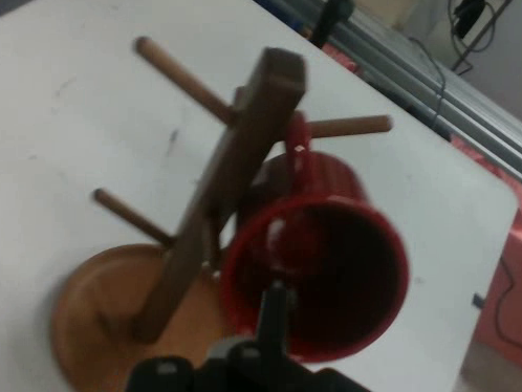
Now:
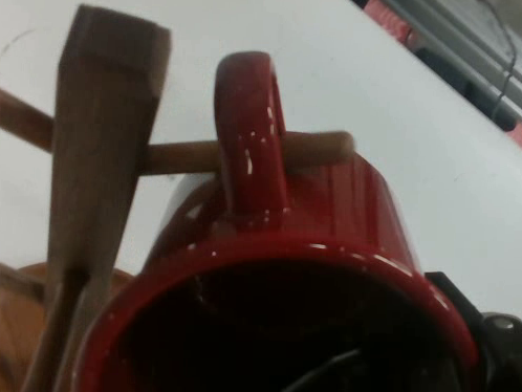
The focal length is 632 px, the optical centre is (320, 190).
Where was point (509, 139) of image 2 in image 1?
[448, 144]
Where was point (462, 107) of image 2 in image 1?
[409, 121]
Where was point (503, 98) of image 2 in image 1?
[438, 116]
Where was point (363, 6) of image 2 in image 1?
[320, 50]
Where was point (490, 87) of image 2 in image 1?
[426, 108]
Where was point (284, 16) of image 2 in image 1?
hidden
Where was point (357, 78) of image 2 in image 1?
[326, 103]
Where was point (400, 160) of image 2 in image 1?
[367, 164]
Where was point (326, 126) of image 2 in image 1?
hidden
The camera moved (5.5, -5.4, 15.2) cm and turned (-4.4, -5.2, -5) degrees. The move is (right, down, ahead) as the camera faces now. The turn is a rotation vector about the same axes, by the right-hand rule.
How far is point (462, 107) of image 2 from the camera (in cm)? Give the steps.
Match in image 1: (409, 121)
Lens distortion: small
With the camera's turn undone = (409, 121) rotated by (4.4, 5.2, 5) degrees = (478, 81)
Disparity in y = 81 - 107 = -26 px
Pixels from centre = 81 - 190 = -109 px
Depth = (focal length * move down - pixels from centre * move ahead) / disparity = (632 * (-5.4) - (-109) * 15.2) / (-26) = (-3412.8 - (-1656.8)) / (-26) = -1756 / (-26) = 67.5 cm
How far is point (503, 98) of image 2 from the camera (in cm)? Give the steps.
Match in image 1: (438, 116)
Lens distortion: small
With the camera's turn undone = (438, 116) rotated by (4.4, 5.2, 5) degrees = (509, 78)
Disparity in y = 78 - 98 = -20 px
Pixels from centre = 78 - 190 = -112 px
Depth = (focal length * move down - pixels from centre * move ahead) / disparity = (632 * (-5.4) - (-112) * 15.2) / (-20) = (-3412.8 - (-1702.4)) / (-20) = -1710.4 / (-20) = 85.5 cm
